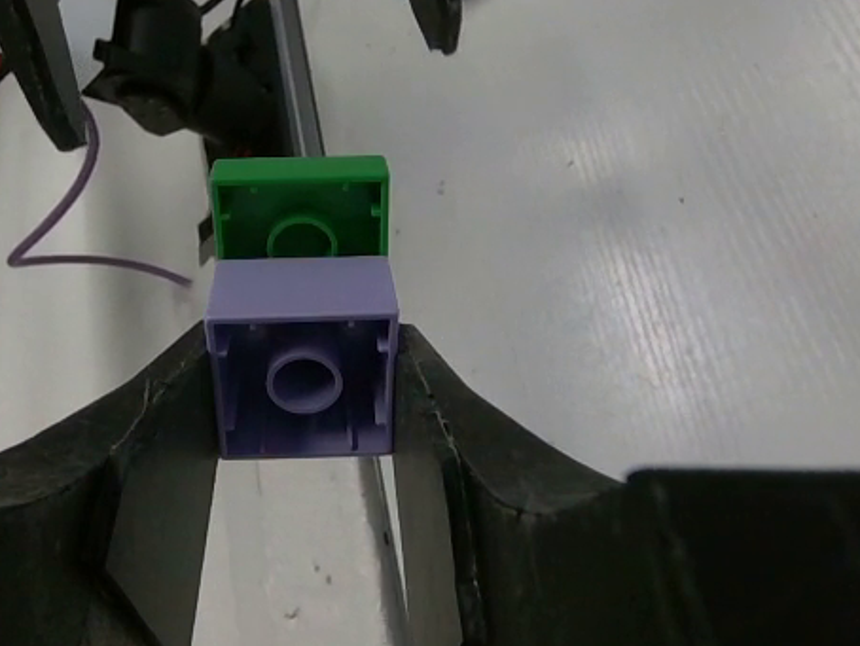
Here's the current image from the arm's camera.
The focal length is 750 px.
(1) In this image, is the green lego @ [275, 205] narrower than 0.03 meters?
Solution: Yes.
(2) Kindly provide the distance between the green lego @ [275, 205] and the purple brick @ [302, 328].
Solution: 0.023 meters.
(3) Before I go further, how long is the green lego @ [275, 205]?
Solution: 0.032 meters.
